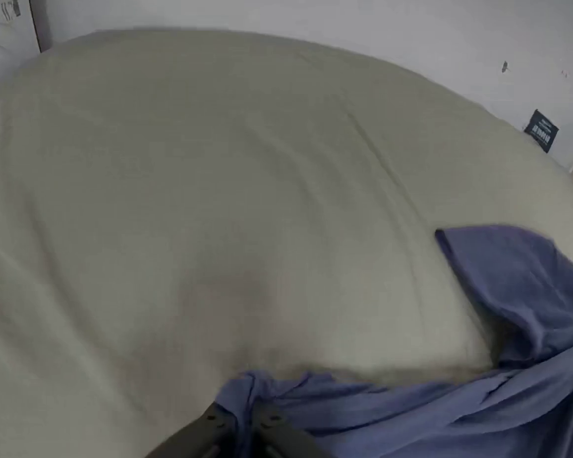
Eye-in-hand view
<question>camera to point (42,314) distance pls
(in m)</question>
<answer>Roughly 0.118 m.</answer>
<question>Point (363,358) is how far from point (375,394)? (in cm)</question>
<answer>Roughly 2.3 cm.</answer>
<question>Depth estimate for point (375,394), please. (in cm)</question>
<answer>Roughly 13.0 cm.</answer>
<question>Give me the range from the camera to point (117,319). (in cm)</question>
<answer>Roughly 12.9 cm.</answer>
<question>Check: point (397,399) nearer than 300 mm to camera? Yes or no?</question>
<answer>Yes.</answer>
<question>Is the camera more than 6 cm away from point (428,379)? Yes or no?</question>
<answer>Yes.</answer>
